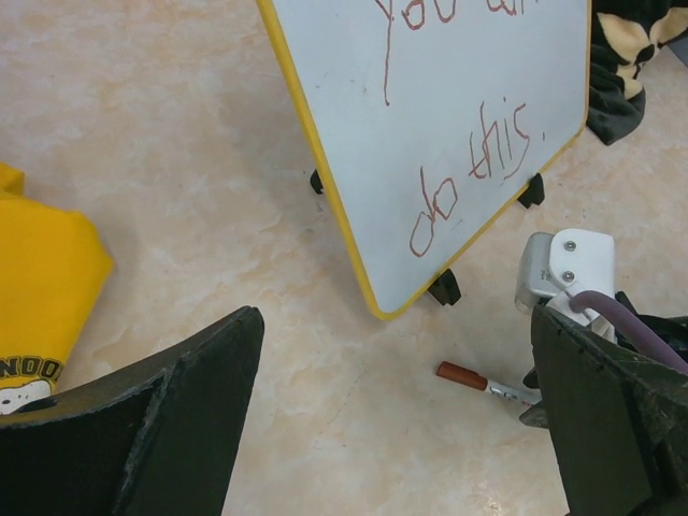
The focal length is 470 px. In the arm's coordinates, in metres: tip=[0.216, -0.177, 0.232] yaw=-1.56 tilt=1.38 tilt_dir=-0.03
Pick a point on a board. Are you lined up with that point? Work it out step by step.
Board: at (436, 85)
Going straight down, the gripper lands at: (329, 429)
Gap right in the image ~ 0.043 m
Gap up in the image ~ 0.199 m
Image right, in the arm's axes = (cos(yaw), sin(yaw)) = (cos(-1.56), sin(-1.56)) = (0.011, -1.000)
Image up, in the arm's axes = (-sin(yaw), cos(yaw)) = (1.000, 0.011)
Move = gap right * image right + gap up * image up = 0.043 * (0.011, -1.000) + 0.199 * (1.000, 0.011) = (0.199, -0.041) m
New position = tip + move = (0.216, -0.177) + (0.199, -0.041) = (0.415, -0.218) m
Distance to move = sqrt(0.199**2 + (-0.041)**2) = 0.203 m
Lined up (within 0.02 m)? 0.203 >= 0.02, so no
